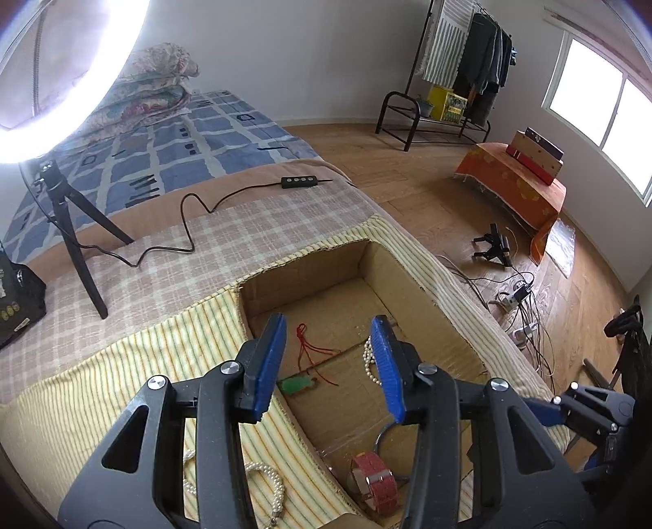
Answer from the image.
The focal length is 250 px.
Prompt: What is the range offset of pixel [126, 203] behind pixel [298, 468]?
a) 21 centimeters
b) 35 centimeters
Response: a)

Prompt: What is the range offset of pixel [360, 44] behind pixel [190, 134]?
a) 139 centimeters
b) 66 centimeters
Response: b)

Prompt: What is the range offset of pixel [316, 234] behind pixel [492, 374]?
a) 18 centimeters
b) 26 centimeters
c) 37 centimeters
d) 12 centimeters
Response: d)

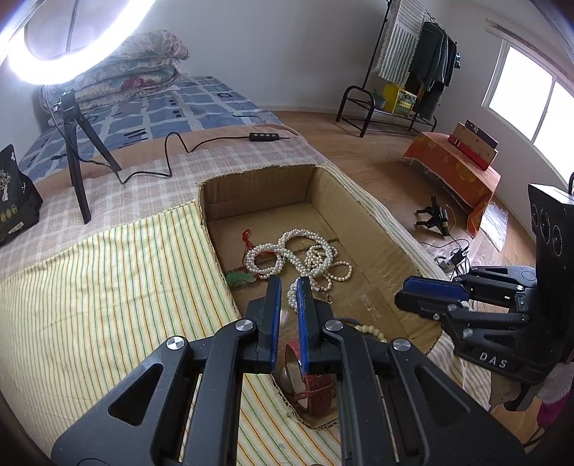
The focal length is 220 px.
Prompt: What is the range offset of pixel [172, 324] behind pixel [468, 276]? A rough figure will do.
Response: 4 centimeters

Prompt: What is the range offset of pixel [362, 91] behind pixel [443, 204]?
a) 45 centimeters
b) 30 centimeters
Response: b)

Prompt: What is the range offset of pixel [427, 112] behind pixel [173, 96]?
a) 58 centimeters
b) 32 centimeters
c) 190 centimeters
d) 105 centimeters
Response: d)

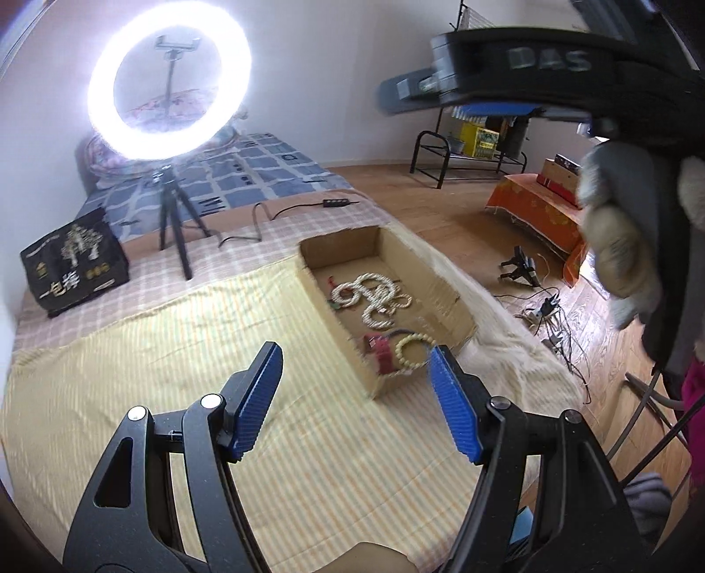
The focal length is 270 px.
Prompt: What is the range offset of pixel [134, 214] behind pixel [507, 380]?
a) 24 centimeters
b) 37 centimeters
Response: a)

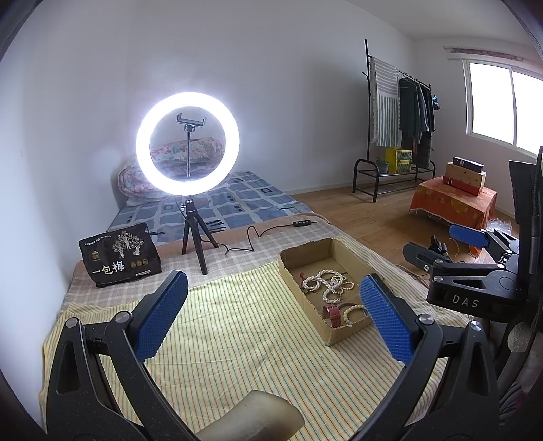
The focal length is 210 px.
Prompt: What is the range offset of pixel [385, 247] behind pixel [298, 330]?
a) 115 centimeters
b) 80 centimeters
Response: b)

